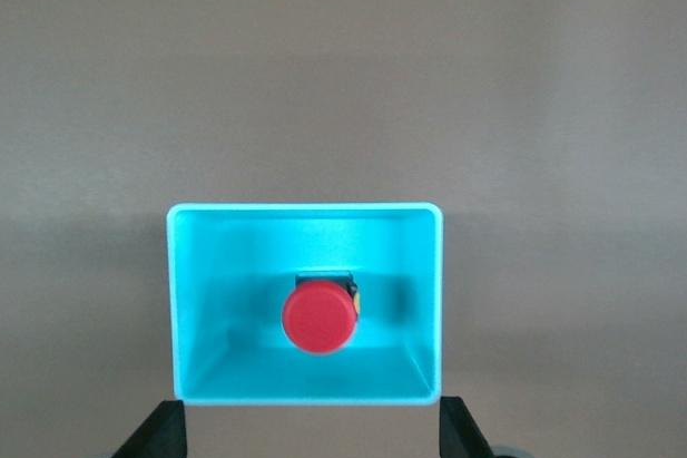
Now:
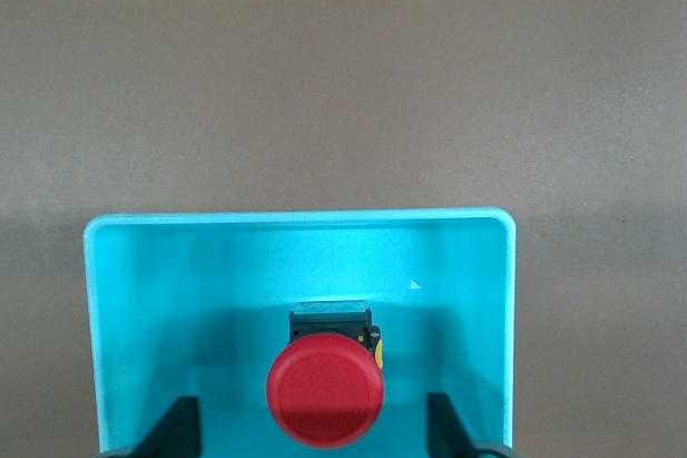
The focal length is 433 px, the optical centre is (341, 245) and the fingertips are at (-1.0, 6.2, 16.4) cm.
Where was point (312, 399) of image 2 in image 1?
[311, 322]
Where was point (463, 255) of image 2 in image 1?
[416, 237]
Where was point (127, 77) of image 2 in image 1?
[180, 107]
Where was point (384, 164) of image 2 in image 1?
[364, 172]
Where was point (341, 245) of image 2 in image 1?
[332, 231]
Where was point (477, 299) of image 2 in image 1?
[423, 268]
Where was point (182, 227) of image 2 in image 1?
[220, 215]
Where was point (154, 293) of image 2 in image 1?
[204, 259]
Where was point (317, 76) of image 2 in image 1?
[318, 109]
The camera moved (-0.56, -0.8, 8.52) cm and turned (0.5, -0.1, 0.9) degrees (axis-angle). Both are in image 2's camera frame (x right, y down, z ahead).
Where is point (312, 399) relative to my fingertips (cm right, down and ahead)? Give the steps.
Match in image 1: (311, 322)
Lens distortion: small
With the camera's turn undone = (311, 322) rotated by (-0.5, 0.1, -0.9) degrees = (313, 326)
Disparity in y = 326 − 399 = -73 px
Pixels from centre = 326 − 245 = 81 px
Depth = (focal length × move down − pixels from centre × move ahead) ÷ disparity = (433 × (-0.8) − 81 × 8.52) ÷ (-73) = (-346.4 − 690.12) ÷ (-73) = -1036.52 ÷ (-73) = 14.2 cm
Right of the camera = (x − centre x) × depth ÷ focal length = (312 − 341) × 14.2 ÷ 433 = -1.0 cm
Down from the camera = (y − centre y) × depth ÷ focal length = (399 − 245) × 14.2 ÷ 433 = 5.1 cm
Offset = (right, down, depth) − fingertips = (-1.0, 5.1, 14.2) − (-1.0, 6.2, 16.4) = (0.0, -1.1, -2.2) cm
Between the fingers? maybe
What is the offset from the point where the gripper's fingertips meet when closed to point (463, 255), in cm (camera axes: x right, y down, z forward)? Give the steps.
Match in image 1: (416, 237)
Lens distortion: small
With the camera's turn undone = (416, 237) rotated by (-0.5, 0.1, -0.9) degrees = (417, 240)
Disparity in x = 417 − 463 = -46 px
Pixels from centre = 417 − 341 = 76 px
Depth = (focal length × move right − pixels from centre × move ahead) ÷ disparity = (433 × (-0.56) − 76 × 8.52) ÷ (-46) = (-242.48 − 647.52) ÷ (-46) = -890 ÷ (-46) = 19.3 cm
Right of the camera = (x − centre x) × depth ÷ focal length = (463 − 341) × 19.3 ÷ 433 = 5.4 cm
Down from the camera = (y − centre y) × depth ÷ focal length = (255 − 245) × 19.3 ÷ 433 = 0.4 cm
Offset = (right, down, depth) − fingertips = (5.4, 0.4, 19.3) − (-1.0, 6.2, 16.4) = (6.4, -5.8, 2.9) cm
Between the fingers? no
